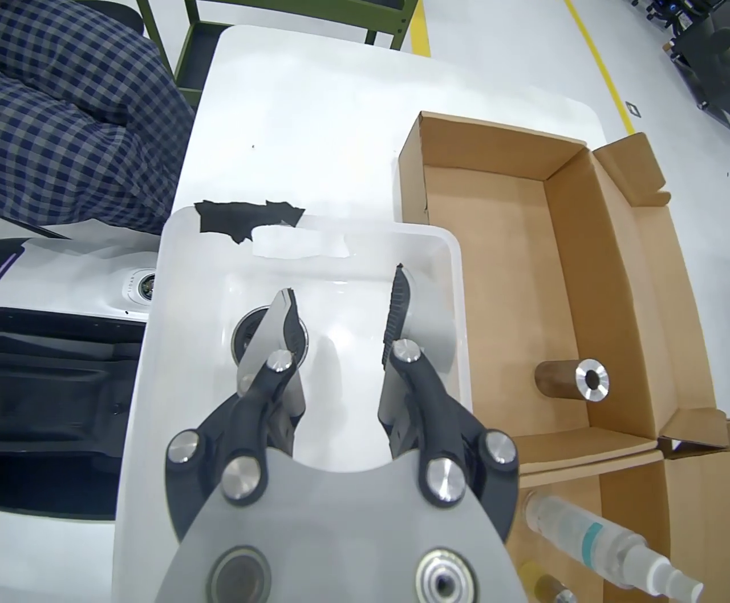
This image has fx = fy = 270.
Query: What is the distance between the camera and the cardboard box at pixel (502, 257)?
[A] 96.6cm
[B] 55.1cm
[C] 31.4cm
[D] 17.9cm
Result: [C] 31.4cm
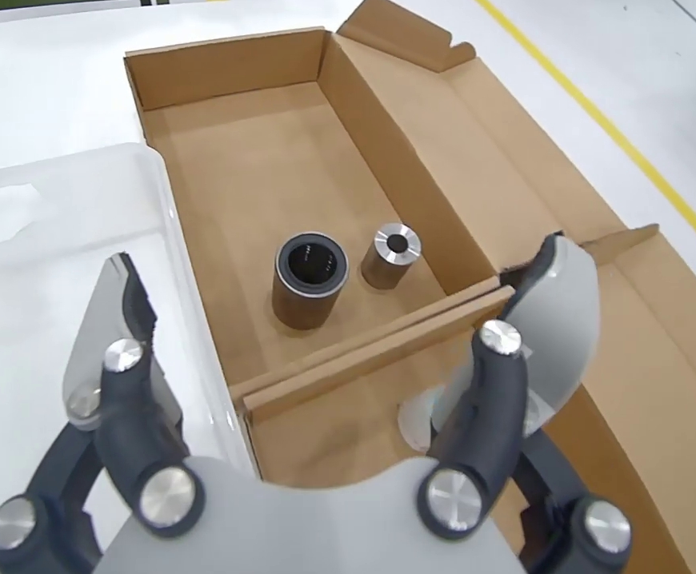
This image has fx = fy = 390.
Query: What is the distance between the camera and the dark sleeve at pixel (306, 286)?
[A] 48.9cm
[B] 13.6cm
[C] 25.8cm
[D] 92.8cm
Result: [C] 25.8cm
